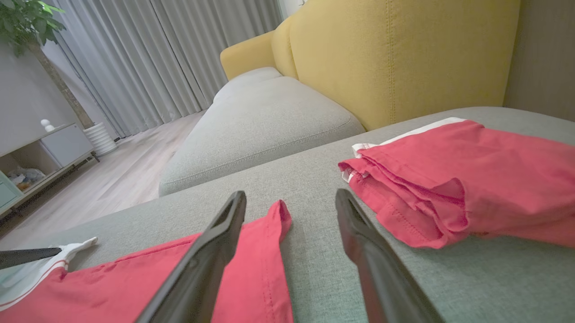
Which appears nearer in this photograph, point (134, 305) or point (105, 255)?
point (134, 305)

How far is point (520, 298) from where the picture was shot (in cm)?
11.9

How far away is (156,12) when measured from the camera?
2.846 m

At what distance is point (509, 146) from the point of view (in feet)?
0.619

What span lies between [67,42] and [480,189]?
4.507 m

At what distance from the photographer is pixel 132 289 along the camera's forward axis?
0.629 feet

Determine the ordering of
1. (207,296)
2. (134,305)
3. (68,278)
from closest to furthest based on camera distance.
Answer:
(207,296) < (134,305) < (68,278)

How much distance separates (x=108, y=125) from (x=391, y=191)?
14.191 feet

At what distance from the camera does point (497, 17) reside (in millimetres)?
394

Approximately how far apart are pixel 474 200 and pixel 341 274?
96mm

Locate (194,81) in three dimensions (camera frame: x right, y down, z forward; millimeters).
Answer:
(-1404, -1477, 3318)

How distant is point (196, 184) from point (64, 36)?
13.305ft

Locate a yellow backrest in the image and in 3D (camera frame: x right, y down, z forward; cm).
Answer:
[395, 54], at (21.1, -24.6, 42.7)

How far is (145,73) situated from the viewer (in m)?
3.156

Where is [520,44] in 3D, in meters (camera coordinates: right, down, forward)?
(0.481, -0.279, 0.426)

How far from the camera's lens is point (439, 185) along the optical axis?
0.142 meters

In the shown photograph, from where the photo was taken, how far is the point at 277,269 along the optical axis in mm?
155

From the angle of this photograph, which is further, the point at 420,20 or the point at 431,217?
the point at 420,20
